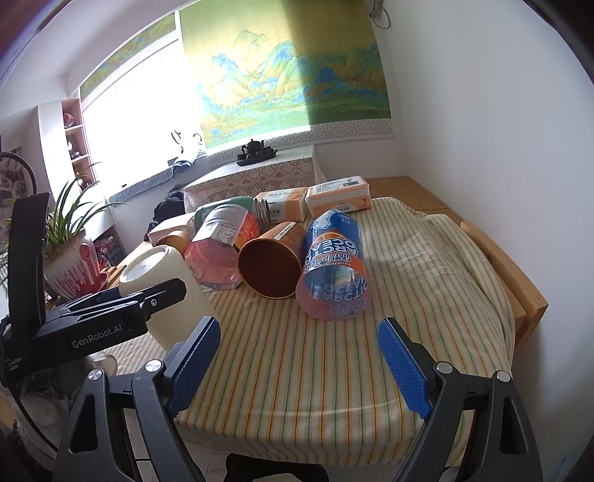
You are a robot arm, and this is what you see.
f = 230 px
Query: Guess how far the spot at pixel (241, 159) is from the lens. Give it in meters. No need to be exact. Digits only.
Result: 1.3
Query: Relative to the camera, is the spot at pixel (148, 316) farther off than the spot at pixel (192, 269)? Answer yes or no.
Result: no
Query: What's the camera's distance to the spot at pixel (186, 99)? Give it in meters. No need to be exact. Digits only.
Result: 1.8
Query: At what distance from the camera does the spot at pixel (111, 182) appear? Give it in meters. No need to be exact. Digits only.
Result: 2.1
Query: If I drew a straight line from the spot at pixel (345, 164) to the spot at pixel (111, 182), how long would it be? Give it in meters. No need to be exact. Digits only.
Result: 2.9
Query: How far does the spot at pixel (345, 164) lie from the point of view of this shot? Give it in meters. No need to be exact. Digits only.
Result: 1.7
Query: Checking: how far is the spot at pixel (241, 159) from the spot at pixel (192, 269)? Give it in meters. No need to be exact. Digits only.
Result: 1.2
